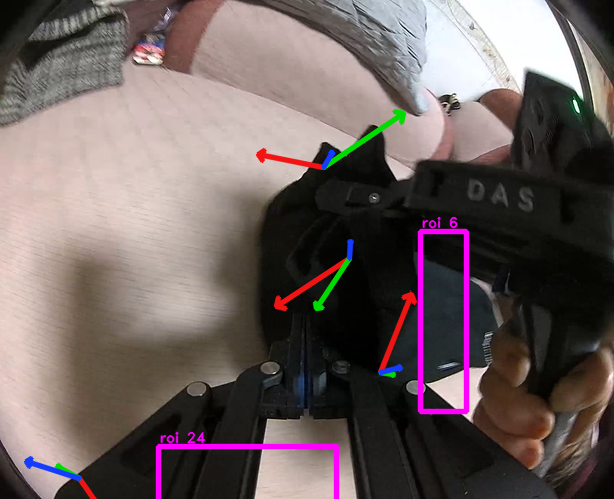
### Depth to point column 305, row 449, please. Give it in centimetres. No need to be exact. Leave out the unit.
13

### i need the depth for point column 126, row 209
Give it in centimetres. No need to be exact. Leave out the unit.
15

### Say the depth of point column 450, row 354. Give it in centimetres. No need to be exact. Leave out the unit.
25

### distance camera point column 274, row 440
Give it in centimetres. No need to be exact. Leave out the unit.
13

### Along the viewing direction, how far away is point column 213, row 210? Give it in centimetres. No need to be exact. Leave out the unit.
19

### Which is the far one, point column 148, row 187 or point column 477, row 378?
point column 477, row 378

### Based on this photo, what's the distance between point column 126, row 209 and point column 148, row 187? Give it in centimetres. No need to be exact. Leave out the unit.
3

